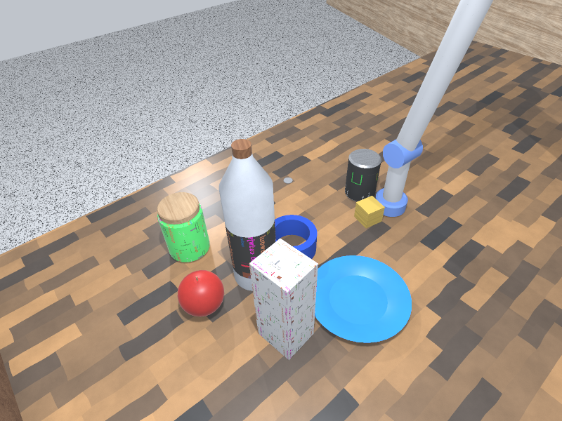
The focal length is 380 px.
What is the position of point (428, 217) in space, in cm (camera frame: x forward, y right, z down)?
(88.5, 34.0, 1.7)

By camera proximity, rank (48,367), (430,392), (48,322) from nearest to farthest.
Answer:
(430,392)
(48,367)
(48,322)

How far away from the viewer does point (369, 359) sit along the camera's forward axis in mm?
645

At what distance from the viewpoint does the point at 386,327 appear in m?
0.674

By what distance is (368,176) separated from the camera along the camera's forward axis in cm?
87.1

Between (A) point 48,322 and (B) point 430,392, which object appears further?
(A) point 48,322

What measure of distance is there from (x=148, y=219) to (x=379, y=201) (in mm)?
542

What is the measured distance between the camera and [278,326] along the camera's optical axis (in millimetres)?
598

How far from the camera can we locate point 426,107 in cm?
68.9

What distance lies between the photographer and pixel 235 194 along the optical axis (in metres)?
0.589

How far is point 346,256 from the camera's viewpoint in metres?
0.787

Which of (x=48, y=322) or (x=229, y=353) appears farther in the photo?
(x=48, y=322)

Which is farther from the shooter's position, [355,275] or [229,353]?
[355,275]

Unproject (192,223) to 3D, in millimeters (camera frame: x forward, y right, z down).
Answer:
(739, -170, 25)

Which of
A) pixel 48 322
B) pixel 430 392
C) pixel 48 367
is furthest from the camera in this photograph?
pixel 48 322

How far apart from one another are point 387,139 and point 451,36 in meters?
0.536

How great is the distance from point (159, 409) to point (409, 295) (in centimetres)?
47.1

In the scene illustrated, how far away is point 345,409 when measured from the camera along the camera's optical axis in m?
0.589

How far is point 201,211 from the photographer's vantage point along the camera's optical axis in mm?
760

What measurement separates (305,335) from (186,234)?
296mm

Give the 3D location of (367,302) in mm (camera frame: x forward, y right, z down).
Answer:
(720, 162, 174)

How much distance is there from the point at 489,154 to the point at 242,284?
0.782 metres

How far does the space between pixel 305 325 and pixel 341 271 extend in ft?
0.567
